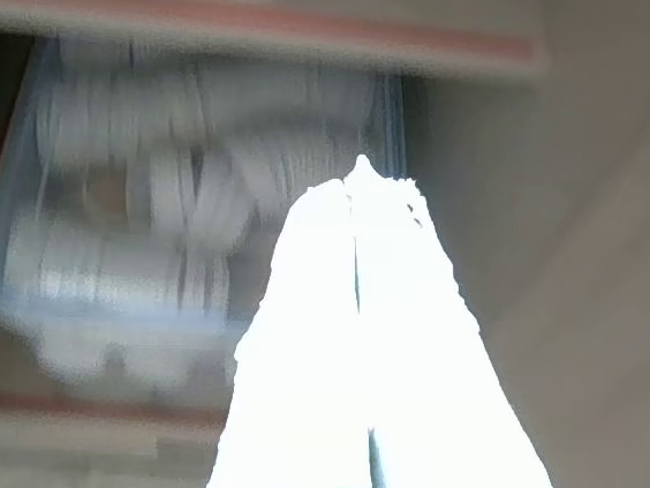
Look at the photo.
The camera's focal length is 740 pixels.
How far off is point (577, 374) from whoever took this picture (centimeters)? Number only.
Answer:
32.4
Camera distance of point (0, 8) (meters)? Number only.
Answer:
0.368
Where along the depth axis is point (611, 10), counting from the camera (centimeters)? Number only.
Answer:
31.5
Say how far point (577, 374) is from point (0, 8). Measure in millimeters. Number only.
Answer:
329
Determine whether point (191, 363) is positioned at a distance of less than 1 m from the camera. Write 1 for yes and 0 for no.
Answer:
1
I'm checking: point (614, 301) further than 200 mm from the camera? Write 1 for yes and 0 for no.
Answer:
1
